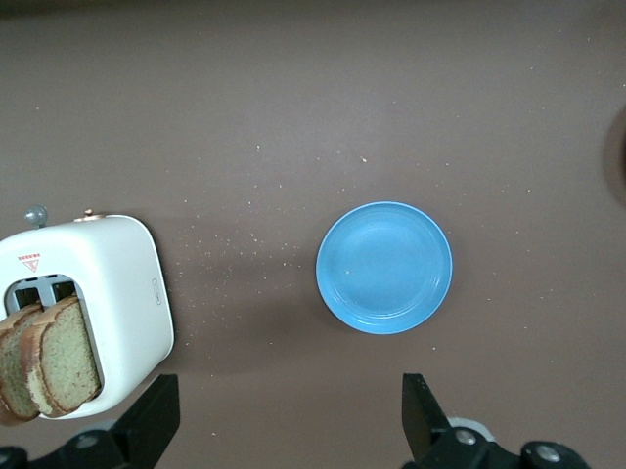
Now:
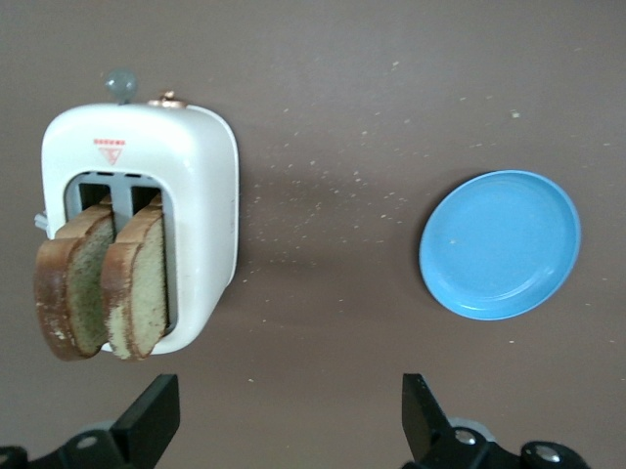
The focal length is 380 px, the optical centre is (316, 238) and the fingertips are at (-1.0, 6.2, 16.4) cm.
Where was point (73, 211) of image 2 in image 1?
[13, 311]
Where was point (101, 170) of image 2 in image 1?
[27, 277]
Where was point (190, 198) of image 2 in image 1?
[94, 283]
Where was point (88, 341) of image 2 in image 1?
[24, 407]
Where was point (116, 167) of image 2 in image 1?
[37, 273]
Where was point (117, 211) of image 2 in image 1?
[46, 305]
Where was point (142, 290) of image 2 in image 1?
[59, 358]
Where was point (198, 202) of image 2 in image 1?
[102, 285]
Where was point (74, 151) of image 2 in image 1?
[6, 269]
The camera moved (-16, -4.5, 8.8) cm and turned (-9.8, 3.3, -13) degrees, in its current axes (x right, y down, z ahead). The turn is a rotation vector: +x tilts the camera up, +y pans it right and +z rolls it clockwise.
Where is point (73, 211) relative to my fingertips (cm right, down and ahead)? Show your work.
In image 1: (13, 311)
Lens distortion: small
Corrected for the turn = (13, 311) rotated by (9.8, -3.3, 13) degrees = (-25, 172)
Shift in x = -25 - 73 = -98 px
Pixels from centre = -25 - 316 = -341 px
Depth = (focal length × move right - pixels from centre × move ahead) / shift = (380 × (-16) - (-341) × 8.8) / (-98) = (-6080 - (-3000.8)) / (-98) = -3079.2 / (-98) = 31.4 cm
Right of the camera ≈ -20.3 cm
Down from the camera ≈ -2.3 cm
From the fingertips = (right, down, depth) - fingertips = (-20.3, -2.3, 31.4) - (-1.0, 6.2, 16.4) = (-19.3, -8.5, 15.0) cm
Between the fingers? no
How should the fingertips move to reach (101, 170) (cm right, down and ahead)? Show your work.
In image 1: (27, 277)
Lens distortion: small
Corrected for the turn = (27, 277) rotated by (9.8, -3.3, 13) degrees = (-7, 140)
Shift in x = -7 - 101 = -108 px
Pixels from centre = -7 - 316 = -323 px
Depth = (focal length × move right - pixels from centre × move ahead) / shift = (380 × (-16) - (-323) × 8.8) / (-108) = (-6080 - (-2842.4)) / (-108) = -3237.6 / (-108) = 30.0 cm
Right of the camera = (x - centre x) × depth / focal length = (101 - 316) × 30.0 / 380 = -17.0 cm
Down from the camera = (y - centre y) × depth / focal length = (170 - 238) × 30.0 / 380 = -5.4 cm
From the fingertips = (right, down, depth) - fingertips = (-17.0, -5.4, 30.0) - (-1.0, 6.2, 16.4) = (-16.0, -11.6, 13.6) cm
Between the fingers? no
